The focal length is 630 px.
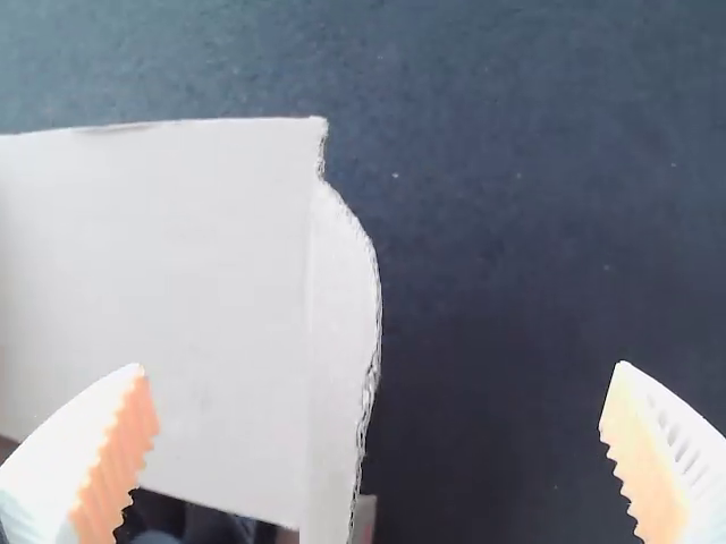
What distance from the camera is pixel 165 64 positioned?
1.184 feet

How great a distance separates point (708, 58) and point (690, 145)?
0.222ft

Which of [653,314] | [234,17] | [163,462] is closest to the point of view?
[163,462]

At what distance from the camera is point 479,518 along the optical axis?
0.263 metres

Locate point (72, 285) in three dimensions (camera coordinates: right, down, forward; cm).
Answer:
(-10.7, 0.0, 20.1)

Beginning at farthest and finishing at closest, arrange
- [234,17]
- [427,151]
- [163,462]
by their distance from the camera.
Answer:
[234,17], [427,151], [163,462]

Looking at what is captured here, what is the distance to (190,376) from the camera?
19.3 centimetres

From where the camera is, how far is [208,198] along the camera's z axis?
0.609 feet

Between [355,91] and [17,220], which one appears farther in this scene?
[355,91]

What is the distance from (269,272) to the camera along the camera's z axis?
184 millimetres

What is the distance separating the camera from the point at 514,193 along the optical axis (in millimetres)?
296

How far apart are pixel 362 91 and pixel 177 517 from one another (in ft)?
0.789

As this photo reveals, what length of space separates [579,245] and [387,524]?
0.522ft

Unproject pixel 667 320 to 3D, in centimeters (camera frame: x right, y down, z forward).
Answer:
(14.0, 1.6, 26.6)

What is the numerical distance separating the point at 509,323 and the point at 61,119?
1.054 ft

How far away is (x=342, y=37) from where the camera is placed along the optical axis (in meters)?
0.338

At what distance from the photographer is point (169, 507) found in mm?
265

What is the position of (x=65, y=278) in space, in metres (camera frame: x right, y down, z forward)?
(-0.111, -0.003, 0.201)

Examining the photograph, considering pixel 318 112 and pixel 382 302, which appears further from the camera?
pixel 318 112

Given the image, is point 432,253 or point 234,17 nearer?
point 432,253

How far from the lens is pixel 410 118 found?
1.039 feet

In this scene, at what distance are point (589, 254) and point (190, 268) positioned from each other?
0.185m

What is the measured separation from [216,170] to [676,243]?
0.218 metres
